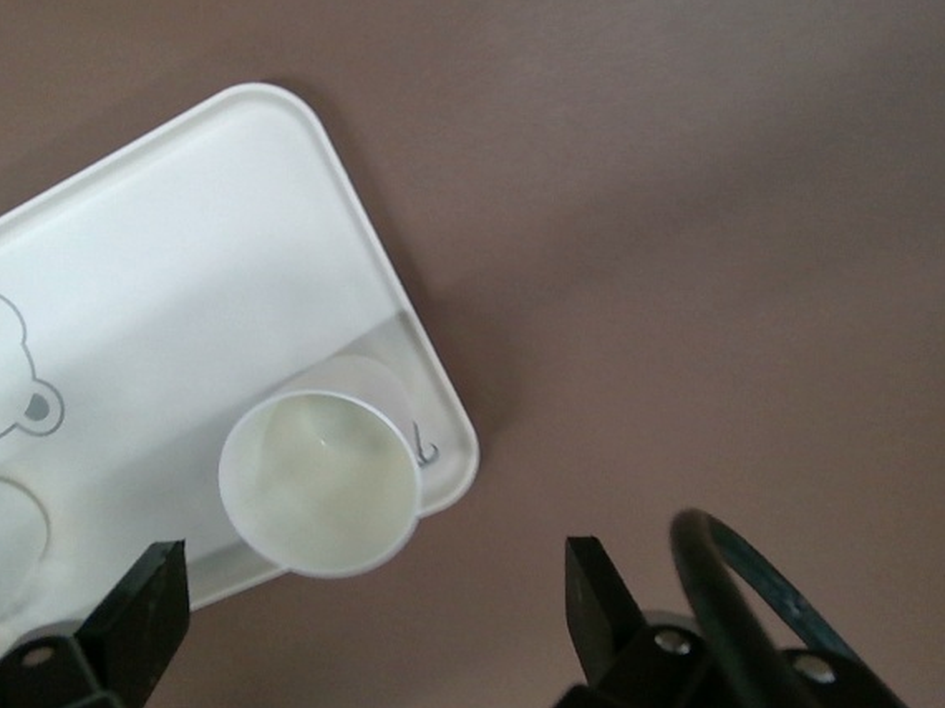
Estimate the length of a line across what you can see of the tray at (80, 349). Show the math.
Real size ≈ 22.3 cm
Edge pixels: (40, 196), (238, 589)
Apparent size = √((238 − 40)² + (589 − 196)²) = 440 px
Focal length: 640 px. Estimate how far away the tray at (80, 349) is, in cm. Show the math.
Distance from the camera = focal length × real size / apparent size = 640 × 22.3 / 440 = 32.4 cm
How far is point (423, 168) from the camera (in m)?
0.296
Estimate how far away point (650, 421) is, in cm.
31.6
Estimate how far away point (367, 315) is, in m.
0.308
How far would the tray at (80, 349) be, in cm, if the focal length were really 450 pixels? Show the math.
Distance from the camera = focal length × real size / apparent size = 450 × 22.3 / 440 = 22.8 cm
